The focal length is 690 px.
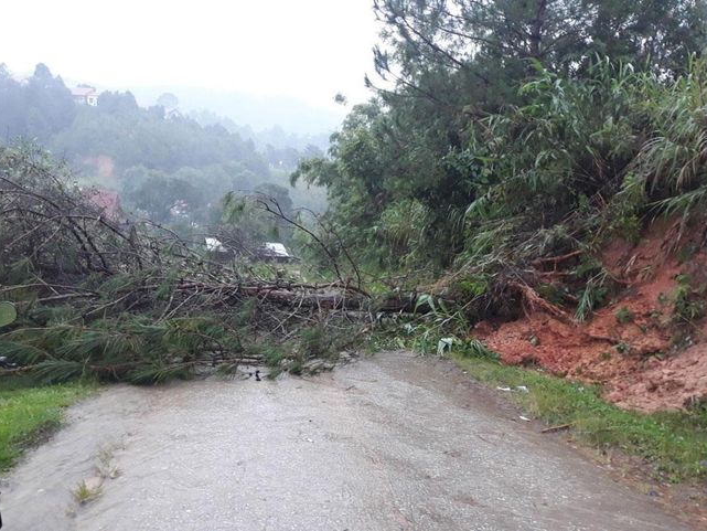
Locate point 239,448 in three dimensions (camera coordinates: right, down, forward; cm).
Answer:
(-78, 125, 469)

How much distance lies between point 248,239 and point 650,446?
6.89 metres

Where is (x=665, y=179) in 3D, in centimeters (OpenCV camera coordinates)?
(357, -98, 791)

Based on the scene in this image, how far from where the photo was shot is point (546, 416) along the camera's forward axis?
5875 mm

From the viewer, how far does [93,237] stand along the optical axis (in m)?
8.88

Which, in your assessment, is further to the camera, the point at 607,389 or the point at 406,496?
the point at 607,389

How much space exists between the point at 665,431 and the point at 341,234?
1213 cm

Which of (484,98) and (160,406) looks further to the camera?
(484,98)

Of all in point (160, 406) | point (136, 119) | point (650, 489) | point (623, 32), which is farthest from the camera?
point (136, 119)

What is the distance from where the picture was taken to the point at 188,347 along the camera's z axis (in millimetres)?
7102

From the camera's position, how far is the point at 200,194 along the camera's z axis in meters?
29.9

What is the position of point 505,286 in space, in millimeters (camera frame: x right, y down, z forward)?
(1886, 260, 8534)

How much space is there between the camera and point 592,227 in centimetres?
856

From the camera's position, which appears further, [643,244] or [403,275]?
[403,275]

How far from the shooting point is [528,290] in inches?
323

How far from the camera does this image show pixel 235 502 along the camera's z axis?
376cm

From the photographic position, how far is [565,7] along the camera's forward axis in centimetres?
1181

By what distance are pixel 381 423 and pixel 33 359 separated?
12.2ft

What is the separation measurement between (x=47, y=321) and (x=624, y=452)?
5768 mm

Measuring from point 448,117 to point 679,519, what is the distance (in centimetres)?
920

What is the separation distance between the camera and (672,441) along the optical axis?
16.7 ft

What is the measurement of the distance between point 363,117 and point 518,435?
1852cm

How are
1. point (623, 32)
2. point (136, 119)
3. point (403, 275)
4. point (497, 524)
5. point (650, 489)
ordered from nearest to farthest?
point (497, 524) → point (650, 489) → point (403, 275) → point (623, 32) → point (136, 119)
